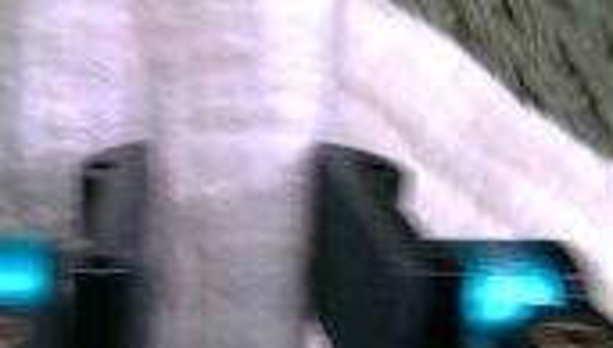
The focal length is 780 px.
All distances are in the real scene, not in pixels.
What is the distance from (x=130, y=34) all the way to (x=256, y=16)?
0.017m

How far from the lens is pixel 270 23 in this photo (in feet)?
0.329

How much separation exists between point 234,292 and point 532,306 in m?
0.035

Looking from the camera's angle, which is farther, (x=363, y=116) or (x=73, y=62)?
(x=363, y=116)

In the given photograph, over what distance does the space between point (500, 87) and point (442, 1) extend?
2.1cm

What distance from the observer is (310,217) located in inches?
3.96

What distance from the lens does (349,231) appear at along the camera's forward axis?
0.091 m

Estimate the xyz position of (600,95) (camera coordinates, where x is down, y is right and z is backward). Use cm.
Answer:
(-1.5, 5.6, -16.5)

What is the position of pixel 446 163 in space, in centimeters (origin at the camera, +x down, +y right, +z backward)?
(-0.2, 2.5, -15.3)

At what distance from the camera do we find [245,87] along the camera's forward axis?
99 mm

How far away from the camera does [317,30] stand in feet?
0.342

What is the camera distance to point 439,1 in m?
0.161

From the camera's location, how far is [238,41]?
0.099 metres

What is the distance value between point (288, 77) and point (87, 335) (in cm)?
4.3

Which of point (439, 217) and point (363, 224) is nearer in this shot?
point (363, 224)

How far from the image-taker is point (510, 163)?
0.510ft

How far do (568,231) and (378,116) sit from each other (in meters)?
0.042

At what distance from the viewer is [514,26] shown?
163 mm

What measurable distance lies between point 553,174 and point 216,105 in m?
0.082

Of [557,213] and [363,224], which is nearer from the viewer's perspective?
[363,224]

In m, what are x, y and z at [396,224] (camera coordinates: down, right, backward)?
(0.005, 0.009, -0.087)
